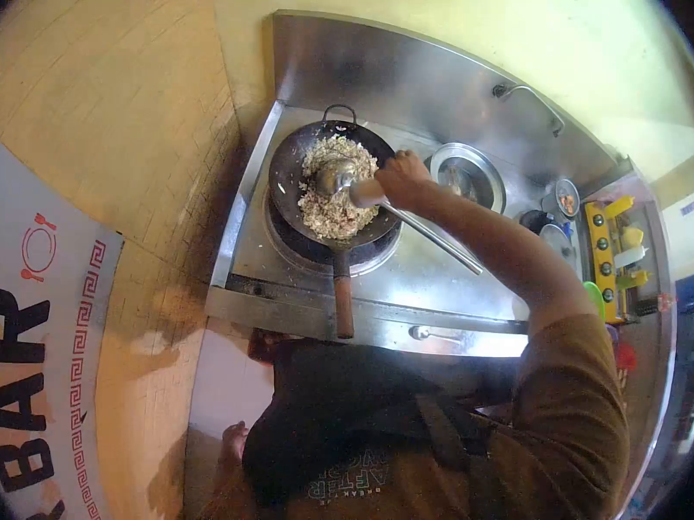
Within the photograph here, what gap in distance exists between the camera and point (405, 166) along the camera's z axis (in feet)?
1.324

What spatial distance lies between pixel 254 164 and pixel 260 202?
12.3 cm

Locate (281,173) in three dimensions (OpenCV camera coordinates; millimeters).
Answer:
(-164, -220, 643)

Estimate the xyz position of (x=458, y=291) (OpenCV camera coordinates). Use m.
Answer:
(0.336, 0.095, 0.753)

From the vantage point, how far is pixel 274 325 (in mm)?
643

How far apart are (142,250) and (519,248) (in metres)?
0.831

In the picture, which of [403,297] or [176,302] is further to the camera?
[176,302]

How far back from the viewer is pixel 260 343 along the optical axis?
0.959 metres

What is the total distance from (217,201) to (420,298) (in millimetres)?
915

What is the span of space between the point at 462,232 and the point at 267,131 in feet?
2.246

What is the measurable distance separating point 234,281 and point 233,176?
674 mm

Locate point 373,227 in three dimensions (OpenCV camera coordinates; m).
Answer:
(0.069, -0.083, 0.692)

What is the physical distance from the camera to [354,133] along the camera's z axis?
691 millimetres

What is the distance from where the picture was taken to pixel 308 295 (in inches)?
26.35

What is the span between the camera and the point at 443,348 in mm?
655

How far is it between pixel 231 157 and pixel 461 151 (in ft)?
3.094

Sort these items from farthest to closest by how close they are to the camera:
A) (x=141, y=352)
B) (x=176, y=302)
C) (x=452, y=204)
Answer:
(x=176, y=302) → (x=141, y=352) → (x=452, y=204)

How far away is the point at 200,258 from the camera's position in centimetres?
98.5

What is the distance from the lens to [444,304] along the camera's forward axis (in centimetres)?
73.1

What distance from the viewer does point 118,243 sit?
1.542ft

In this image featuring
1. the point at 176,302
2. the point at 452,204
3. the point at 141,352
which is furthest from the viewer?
the point at 176,302

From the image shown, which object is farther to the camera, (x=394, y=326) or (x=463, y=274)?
(x=463, y=274)
